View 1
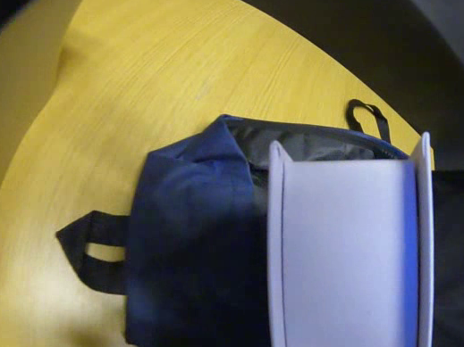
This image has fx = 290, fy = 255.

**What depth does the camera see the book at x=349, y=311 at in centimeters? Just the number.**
6.4

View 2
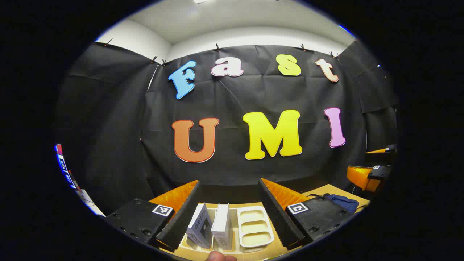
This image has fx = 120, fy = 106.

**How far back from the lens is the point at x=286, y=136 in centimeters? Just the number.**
60.6

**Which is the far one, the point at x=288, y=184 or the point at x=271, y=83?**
point at x=271, y=83

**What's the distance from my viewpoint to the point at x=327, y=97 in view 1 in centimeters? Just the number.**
37.1

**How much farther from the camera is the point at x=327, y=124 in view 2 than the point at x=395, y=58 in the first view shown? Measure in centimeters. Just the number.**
18.3

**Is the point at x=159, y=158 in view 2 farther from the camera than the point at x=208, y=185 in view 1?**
yep

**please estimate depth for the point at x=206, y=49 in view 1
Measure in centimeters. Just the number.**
30.1

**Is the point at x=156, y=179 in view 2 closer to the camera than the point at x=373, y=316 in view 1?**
nope

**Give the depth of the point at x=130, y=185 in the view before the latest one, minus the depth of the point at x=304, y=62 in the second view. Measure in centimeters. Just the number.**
-44.3

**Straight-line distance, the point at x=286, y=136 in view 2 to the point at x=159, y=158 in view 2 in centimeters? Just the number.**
81.8

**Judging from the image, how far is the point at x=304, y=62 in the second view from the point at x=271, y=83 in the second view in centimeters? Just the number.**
48.2

